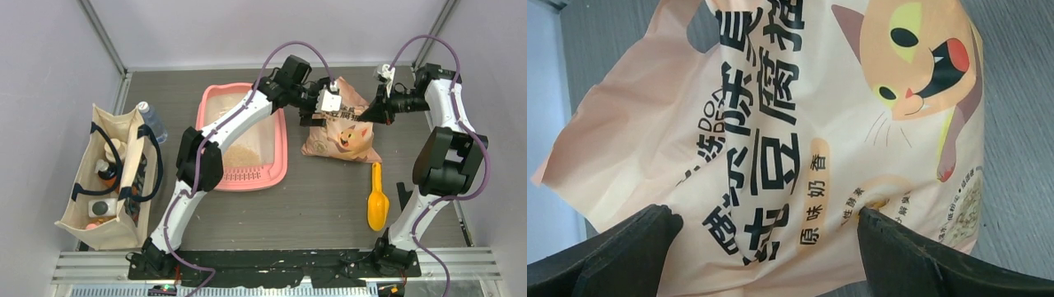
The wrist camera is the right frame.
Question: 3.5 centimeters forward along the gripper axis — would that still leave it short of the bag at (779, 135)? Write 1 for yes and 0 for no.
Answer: 0

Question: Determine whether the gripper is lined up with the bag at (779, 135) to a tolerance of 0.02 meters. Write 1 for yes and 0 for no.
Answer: 0

